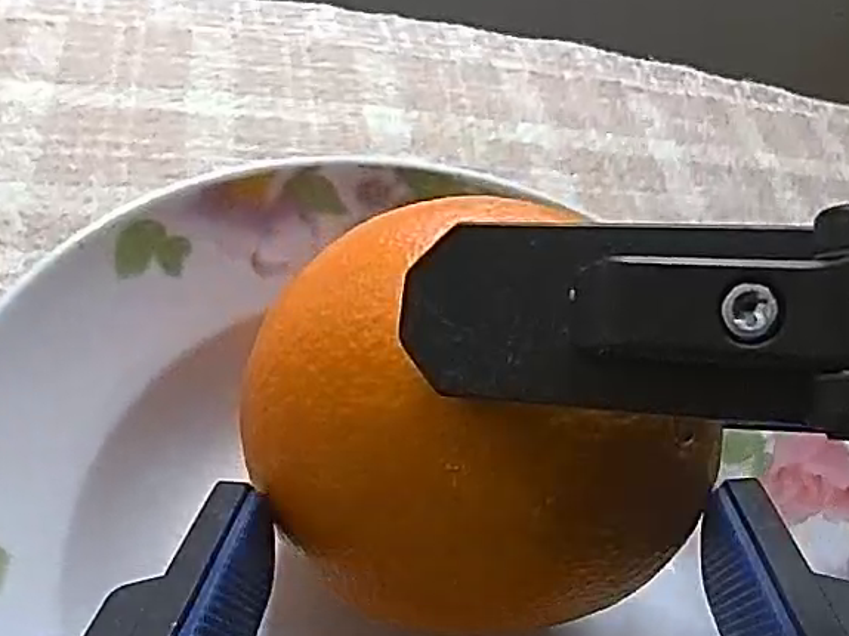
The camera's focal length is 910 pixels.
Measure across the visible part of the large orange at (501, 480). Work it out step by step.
Real span ≈ 5.9 cm
Edges: (340, 237), (590, 615)
Span in the image = √((590 − 340)² + (615 − 237)²) = 453 px
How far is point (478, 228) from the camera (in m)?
0.094
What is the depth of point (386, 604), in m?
0.112
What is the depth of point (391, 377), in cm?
10.5
